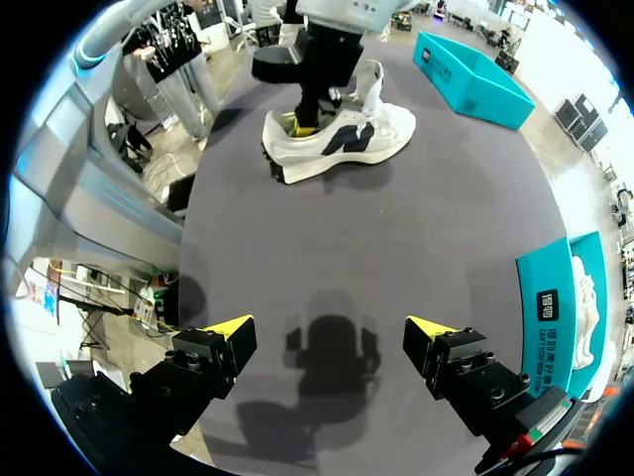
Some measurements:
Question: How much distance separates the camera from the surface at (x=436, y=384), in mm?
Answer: 69 millimeters

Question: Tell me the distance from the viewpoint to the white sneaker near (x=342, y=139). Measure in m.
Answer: 0.29 meters

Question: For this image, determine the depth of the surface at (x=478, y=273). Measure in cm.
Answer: 29 centimeters

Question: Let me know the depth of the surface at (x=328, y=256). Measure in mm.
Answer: 309 millimeters

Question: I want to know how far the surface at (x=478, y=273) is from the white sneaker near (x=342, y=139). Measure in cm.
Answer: 32 centimeters

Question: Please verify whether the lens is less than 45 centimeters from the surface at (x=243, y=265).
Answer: yep

